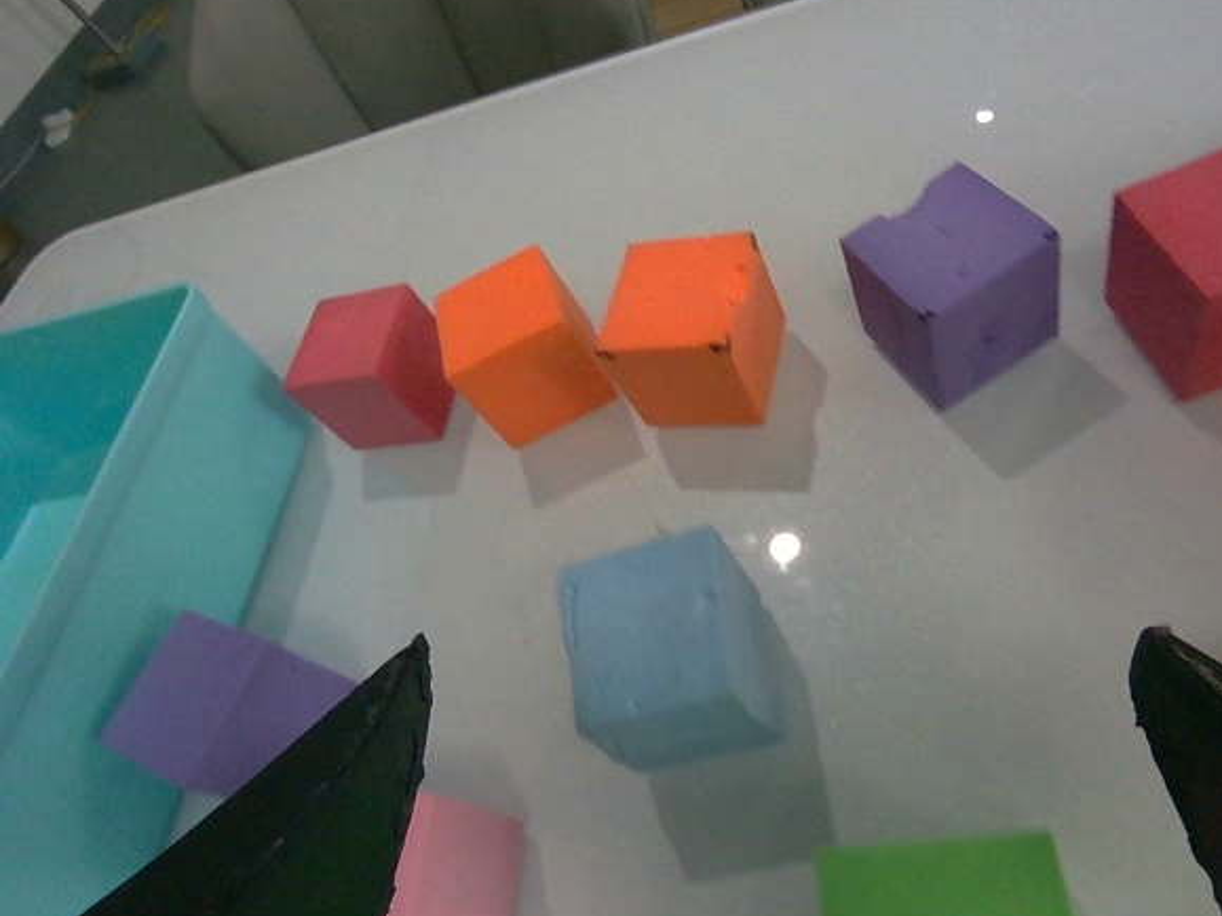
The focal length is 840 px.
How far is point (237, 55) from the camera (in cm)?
83.1
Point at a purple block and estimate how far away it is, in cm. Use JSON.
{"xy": [955, 277], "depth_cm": 31.1}
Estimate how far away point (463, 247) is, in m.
0.549
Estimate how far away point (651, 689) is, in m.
0.267
